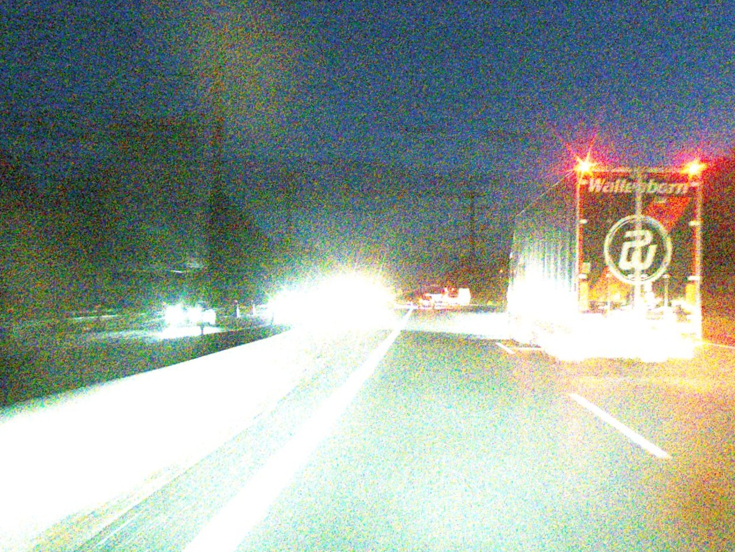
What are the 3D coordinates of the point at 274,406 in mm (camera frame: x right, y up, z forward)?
(-1300, -1744, 14267)

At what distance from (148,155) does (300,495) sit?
760 centimetres

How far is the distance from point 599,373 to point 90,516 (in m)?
15.0

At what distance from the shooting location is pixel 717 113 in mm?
18633

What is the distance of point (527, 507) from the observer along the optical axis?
7402mm

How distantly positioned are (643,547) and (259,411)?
819 cm

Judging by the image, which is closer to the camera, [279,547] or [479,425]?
[279,547]

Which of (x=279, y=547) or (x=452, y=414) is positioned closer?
(x=279, y=547)

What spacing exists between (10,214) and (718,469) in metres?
66.1

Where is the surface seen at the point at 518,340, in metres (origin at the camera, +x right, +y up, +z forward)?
(4.84, -1.98, 32.15)

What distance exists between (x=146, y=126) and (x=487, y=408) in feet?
19.7

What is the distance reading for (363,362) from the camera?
24.1 m

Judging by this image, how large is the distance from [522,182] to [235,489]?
12109mm

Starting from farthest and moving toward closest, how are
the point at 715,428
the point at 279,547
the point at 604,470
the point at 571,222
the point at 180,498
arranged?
the point at 571,222, the point at 715,428, the point at 604,470, the point at 180,498, the point at 279,547

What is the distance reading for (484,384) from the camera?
59.0ft

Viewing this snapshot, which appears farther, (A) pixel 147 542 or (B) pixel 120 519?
(B) pixel 120 519

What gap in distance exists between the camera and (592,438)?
10961 mm

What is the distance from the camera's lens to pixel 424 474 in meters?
8.72

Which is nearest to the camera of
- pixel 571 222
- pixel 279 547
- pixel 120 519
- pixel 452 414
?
pixel 279 547

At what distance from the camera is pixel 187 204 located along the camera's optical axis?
1414cm

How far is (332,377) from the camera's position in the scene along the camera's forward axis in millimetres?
19516

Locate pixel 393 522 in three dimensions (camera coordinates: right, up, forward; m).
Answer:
(0.18, -1.60, 6.88)

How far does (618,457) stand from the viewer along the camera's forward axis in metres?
9.80
